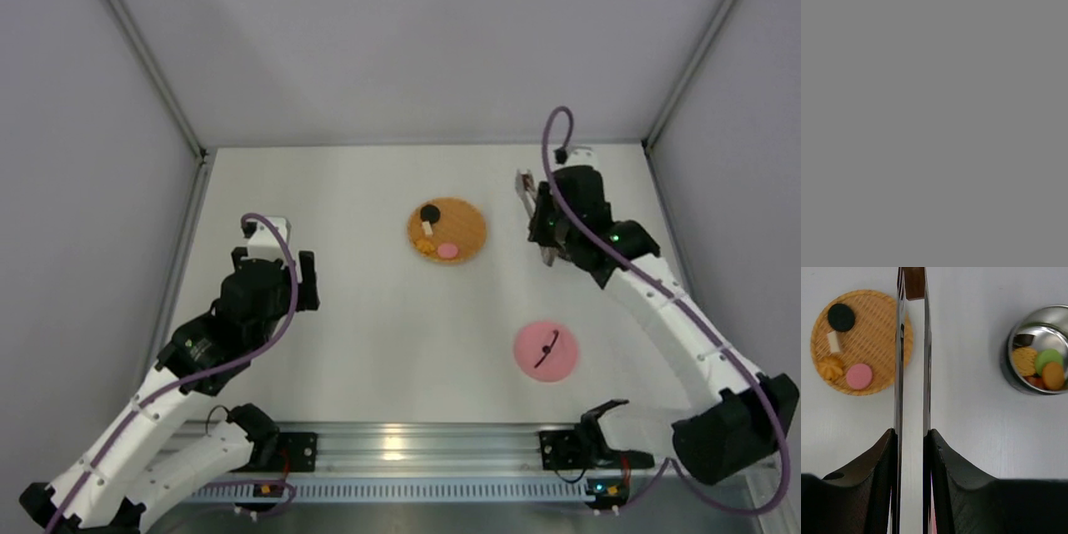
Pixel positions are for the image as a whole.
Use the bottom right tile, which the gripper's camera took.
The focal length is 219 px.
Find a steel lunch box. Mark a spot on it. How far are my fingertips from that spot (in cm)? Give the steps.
Where the fingertips would meet: pixel (911, 432), depth ≈ 14.9 cm
Steel lunch box: pixel (1009, 373), depth ≈ 31.0 cm
Forward = object depth − fingertip depth = 31.0 − 14.9 = 16.1 cm
Right of the fingertips ≈ 13.5 cm
Down from the fingertips ≈ -6.1 cm
Straight-line distance = √(forward² + right² + down²) = √(16.1² + 13.5² + (-6.1)²) = 21.9 cm
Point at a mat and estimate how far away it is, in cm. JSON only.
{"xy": [873, 340], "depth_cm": 36.9}
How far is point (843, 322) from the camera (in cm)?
36.2
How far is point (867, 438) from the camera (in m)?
0.372
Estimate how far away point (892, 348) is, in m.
0.360
